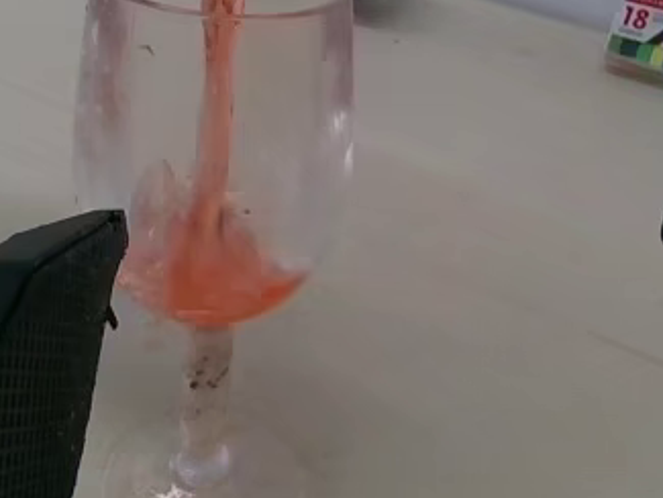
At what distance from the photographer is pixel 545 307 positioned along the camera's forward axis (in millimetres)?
367

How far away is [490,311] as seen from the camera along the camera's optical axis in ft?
1.180

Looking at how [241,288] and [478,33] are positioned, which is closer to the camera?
[241,288]

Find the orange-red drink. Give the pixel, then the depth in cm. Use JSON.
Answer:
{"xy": [219, 17], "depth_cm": 17.1}

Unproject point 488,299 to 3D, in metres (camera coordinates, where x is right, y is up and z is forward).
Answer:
(0.070, -0.022, 0.366)

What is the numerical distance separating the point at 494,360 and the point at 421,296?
1.74 inches

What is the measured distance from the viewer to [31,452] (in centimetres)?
7.3

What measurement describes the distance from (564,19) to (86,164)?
0.581 meters

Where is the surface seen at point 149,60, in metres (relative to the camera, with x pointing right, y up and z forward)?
(-0.041, 0.042, 0.177)

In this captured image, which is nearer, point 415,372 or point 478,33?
point 415,372

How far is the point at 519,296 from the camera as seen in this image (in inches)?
14.56

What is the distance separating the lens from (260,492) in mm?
272

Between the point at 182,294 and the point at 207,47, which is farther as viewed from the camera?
the point at 182,294

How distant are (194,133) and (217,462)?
0.443 ft

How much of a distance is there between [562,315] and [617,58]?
0.987ft

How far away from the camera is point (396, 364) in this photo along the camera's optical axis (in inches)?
12.88

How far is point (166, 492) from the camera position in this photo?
0.268m

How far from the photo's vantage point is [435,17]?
65.4 cm
